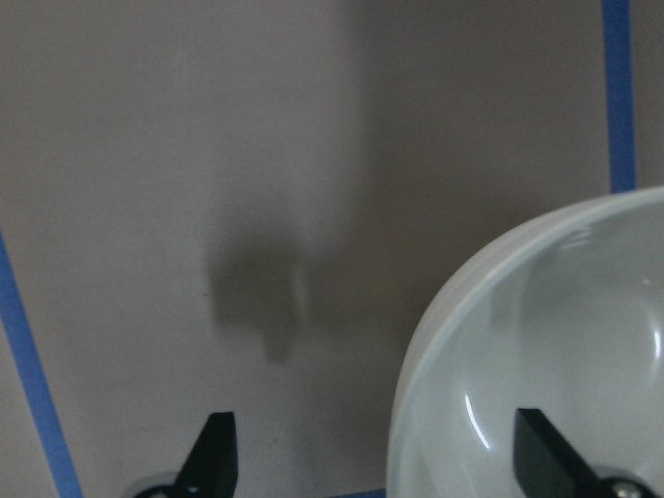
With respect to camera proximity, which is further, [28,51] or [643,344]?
[643,344]

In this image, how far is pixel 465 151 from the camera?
17.9cm

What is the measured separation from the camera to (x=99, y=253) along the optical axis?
0.182 m

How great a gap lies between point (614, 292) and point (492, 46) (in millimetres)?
106

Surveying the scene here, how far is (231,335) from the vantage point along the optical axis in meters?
0.191

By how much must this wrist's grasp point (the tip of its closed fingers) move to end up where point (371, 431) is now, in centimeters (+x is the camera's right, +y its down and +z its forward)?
(0.3, 1.8, 4.1)

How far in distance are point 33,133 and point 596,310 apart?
0.733 feet

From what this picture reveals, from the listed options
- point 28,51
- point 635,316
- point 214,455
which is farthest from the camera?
point 635,316

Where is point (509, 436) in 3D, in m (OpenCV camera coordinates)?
(0.073, 0.077, 0.199)

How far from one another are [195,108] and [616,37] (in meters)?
0.154

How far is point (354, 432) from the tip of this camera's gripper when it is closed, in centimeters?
4.5

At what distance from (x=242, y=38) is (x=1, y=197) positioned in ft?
0.348

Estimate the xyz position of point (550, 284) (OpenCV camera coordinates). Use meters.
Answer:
(0.085, 0.013, 0.190)

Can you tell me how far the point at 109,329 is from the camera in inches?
7.42

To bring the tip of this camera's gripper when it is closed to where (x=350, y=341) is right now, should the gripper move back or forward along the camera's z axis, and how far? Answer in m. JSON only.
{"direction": "forward", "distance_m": 0.032}

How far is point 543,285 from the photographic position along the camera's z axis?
0.622 feet

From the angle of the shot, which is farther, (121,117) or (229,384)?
(229,384)

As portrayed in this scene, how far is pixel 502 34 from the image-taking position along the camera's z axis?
0.561ft

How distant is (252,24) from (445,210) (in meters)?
0.096

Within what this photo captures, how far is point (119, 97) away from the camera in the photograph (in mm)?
172

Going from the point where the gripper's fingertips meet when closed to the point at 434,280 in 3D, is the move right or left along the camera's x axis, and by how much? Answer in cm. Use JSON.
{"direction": "right", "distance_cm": 2.6}

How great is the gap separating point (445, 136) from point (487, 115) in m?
0.017

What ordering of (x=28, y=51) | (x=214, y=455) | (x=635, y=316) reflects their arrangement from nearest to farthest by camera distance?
(x=214, y=455) → (x=28, y=51) → (x=635, y=316)

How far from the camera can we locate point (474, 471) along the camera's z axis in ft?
0.658

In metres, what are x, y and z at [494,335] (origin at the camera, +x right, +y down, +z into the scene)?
(0.064, 0.034, 0.193)

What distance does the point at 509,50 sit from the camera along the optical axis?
0.565 feet
